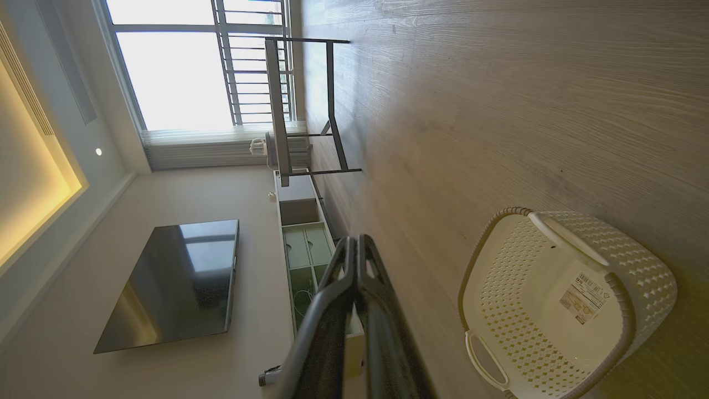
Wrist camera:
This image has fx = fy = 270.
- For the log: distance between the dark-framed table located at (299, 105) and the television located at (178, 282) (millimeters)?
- 2469mm.
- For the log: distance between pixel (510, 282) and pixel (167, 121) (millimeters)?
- 4155mm.
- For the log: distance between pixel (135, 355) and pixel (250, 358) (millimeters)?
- 667mm.
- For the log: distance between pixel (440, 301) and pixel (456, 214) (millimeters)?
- 317mm.
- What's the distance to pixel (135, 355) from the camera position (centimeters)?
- 155.3cm.
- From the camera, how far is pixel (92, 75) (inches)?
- 109.1in.
